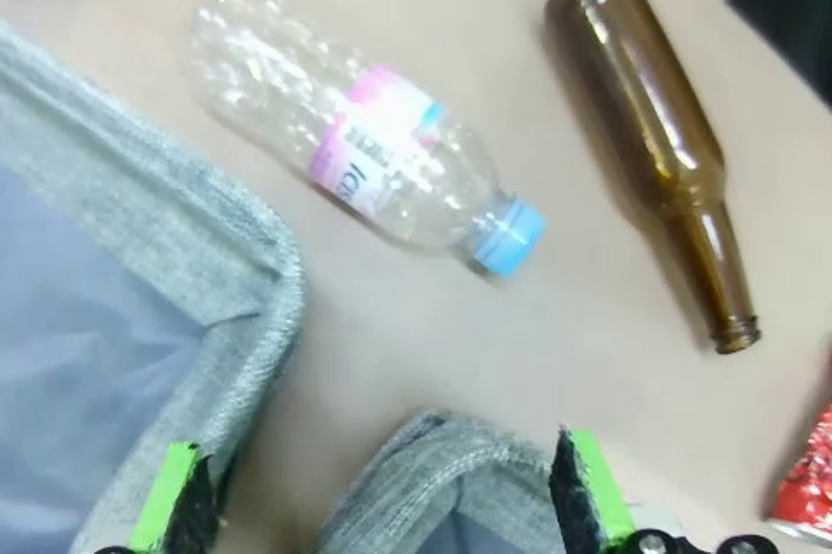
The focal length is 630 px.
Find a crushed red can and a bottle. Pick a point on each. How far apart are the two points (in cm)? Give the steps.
Crushed red can: at (817, 499), depth ≈ 25.2 cm
Bottle: at (337, 115), depth ≈ 23.6 cm
Difference in the image plane ≈ 30.1 cm
Depth difference = 25.2 - 23.6 = 1.6 cm
Straight-line distance = √(difference in the image plane² + depth difference²) = √(30.1² + 1.6²) = 30.1 cm
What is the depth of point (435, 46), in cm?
29.8
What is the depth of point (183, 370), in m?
0.255
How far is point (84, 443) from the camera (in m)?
0.248
